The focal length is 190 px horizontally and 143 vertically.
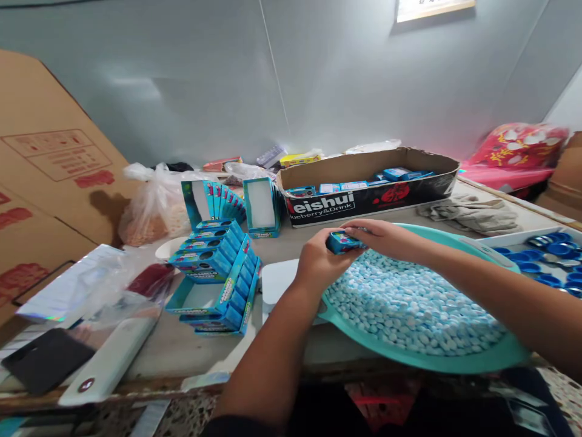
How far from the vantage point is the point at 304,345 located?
0.273 metres

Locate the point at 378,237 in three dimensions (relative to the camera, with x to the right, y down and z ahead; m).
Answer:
(0.131, 0.038, 0.286)

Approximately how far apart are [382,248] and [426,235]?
15.0 cm

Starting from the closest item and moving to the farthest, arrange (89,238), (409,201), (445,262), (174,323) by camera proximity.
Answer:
(445,262) < (174,323) < (409,201) < (89,238)

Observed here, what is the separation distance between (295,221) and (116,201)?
2.335ft

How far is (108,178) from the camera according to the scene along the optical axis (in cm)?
73.3

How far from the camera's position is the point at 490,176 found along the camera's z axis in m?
1.143

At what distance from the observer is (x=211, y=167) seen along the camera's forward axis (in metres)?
1.136

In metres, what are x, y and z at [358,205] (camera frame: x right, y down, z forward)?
(0.195, -0.050, 0.553)

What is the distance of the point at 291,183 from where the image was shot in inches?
32.43

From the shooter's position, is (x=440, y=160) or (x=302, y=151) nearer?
(x=440, y=160)

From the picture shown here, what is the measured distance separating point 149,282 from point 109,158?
665 millimetres

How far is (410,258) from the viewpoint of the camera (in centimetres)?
26.0

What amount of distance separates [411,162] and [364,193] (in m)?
0.362

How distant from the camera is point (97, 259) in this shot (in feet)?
1.869

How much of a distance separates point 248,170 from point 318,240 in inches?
31.17

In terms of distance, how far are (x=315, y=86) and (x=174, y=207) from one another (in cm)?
104.5

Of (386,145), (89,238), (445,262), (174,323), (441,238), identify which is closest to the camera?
(445,262)

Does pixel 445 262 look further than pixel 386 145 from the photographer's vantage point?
No

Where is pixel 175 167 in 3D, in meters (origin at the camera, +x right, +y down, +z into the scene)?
(-0.641, -0.378, 1.081)

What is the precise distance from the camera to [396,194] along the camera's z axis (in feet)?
1.761

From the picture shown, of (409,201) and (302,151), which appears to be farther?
(302,151)

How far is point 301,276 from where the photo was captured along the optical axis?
291 millimetres
